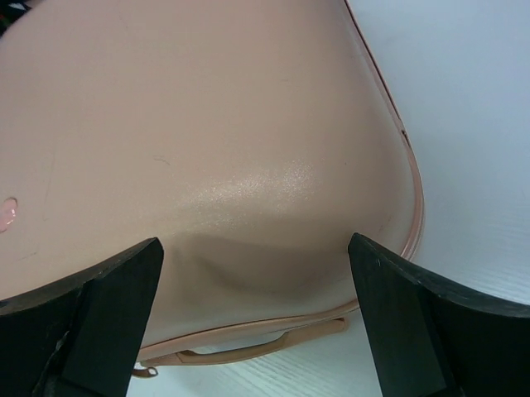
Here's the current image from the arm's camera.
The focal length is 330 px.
lateral gap to the shell near (207,124)	left: 1.0 inches
the shell near (207,124) distance along gripper axis	3.0 inches
